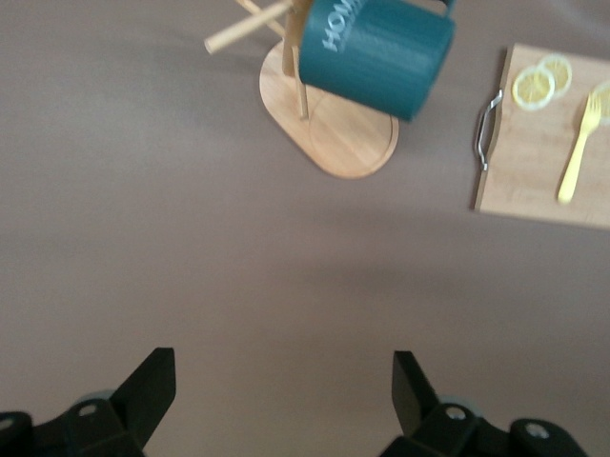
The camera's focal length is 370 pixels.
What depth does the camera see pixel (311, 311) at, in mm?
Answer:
574
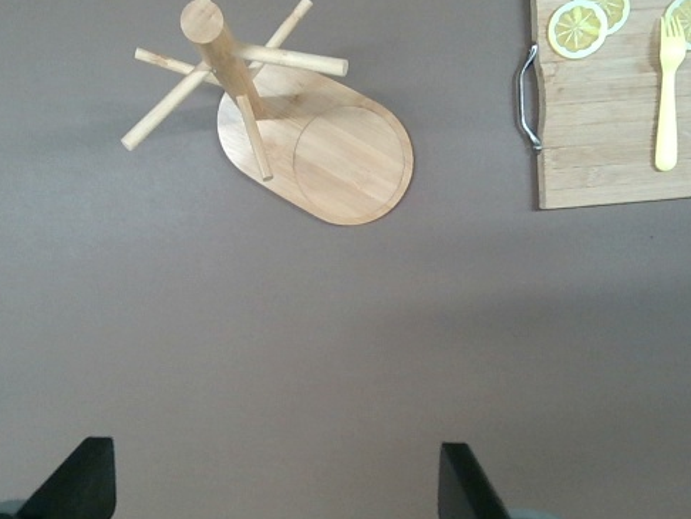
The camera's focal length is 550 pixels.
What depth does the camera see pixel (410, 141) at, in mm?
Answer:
599
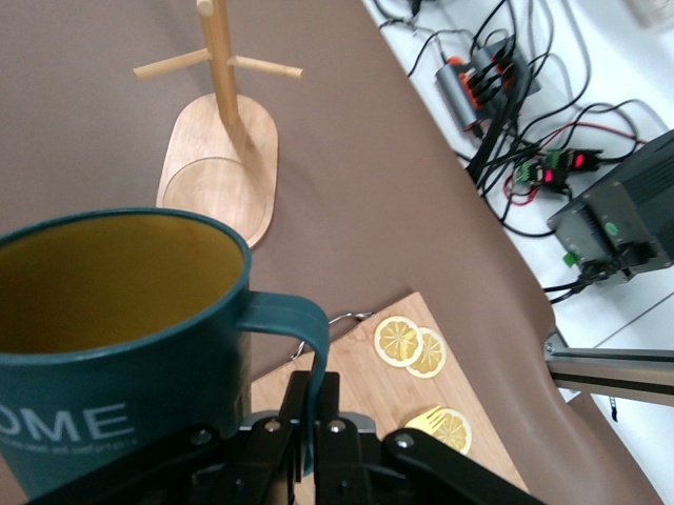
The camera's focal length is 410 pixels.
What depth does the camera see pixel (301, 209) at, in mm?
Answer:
519
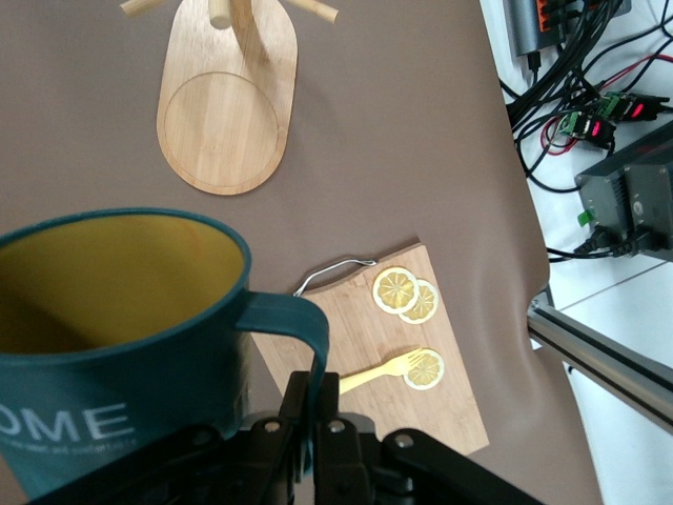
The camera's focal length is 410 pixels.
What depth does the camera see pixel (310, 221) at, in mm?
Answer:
491
